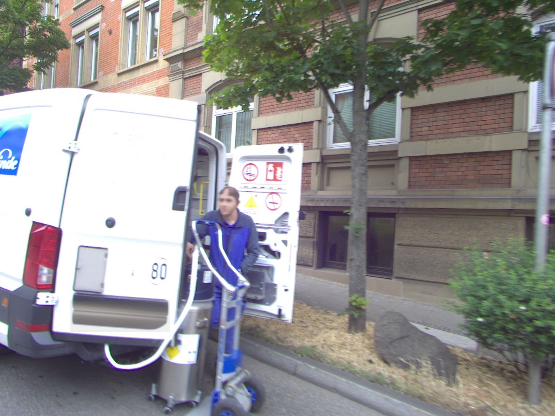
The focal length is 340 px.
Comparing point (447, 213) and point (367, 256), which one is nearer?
point (367, 256)

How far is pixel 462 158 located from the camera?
624 centimetres

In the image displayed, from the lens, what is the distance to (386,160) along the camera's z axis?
23.3 ft

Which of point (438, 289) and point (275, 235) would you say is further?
point (438, 289)

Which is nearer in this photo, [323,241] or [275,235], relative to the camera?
[275,235]

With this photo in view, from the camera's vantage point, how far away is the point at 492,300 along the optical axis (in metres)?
2.94

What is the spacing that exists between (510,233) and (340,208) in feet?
9.83

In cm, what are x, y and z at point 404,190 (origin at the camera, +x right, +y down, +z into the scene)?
(246, -32, 671)

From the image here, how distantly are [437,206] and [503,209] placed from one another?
97 cm

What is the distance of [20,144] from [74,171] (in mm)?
716

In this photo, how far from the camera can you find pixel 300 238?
11.2 feet

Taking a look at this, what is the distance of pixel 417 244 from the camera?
6477 millimetres

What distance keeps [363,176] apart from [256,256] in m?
1.70

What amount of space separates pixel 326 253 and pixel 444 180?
286 centimetres

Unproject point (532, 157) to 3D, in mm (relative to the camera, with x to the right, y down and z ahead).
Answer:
(4233, -803, 5815)

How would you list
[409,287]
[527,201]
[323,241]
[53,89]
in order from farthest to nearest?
[323,241]
[409,287]
[527,201]
[53,89]

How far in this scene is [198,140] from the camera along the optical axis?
2541 mm

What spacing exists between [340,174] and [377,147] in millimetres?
999

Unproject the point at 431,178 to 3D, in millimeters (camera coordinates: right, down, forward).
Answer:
(2873, -536, 6502)

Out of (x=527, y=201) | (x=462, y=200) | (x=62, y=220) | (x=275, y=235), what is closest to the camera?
(x=62, y=220)

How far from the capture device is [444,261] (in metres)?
6.19

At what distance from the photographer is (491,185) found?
5989 mm

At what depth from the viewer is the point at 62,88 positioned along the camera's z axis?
2.55 metres
